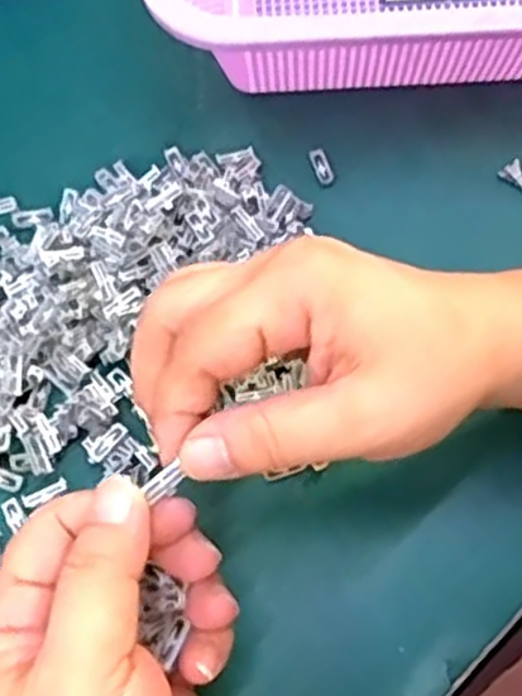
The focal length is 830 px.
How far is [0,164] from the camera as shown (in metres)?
0.38

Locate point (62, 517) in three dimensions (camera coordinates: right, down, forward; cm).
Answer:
(-5.6, 4.9, 24.7)

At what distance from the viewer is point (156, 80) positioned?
1.303 feet

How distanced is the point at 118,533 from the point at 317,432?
0.06 meters

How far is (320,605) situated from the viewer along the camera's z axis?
310mm

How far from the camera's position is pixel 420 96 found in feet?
1.24

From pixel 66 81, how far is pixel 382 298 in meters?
0.24

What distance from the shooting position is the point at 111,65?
1.322ft

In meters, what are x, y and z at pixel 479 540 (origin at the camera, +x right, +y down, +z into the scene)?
(0.085, 0.074, 0.311)

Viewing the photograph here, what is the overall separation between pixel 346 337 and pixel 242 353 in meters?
0.03

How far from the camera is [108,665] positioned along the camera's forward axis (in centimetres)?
21.3

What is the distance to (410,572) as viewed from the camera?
310 mm

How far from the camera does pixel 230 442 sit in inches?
9.38

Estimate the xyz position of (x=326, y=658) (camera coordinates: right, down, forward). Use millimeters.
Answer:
(25, 114, 303)

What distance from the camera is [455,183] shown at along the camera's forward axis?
37.2 cm
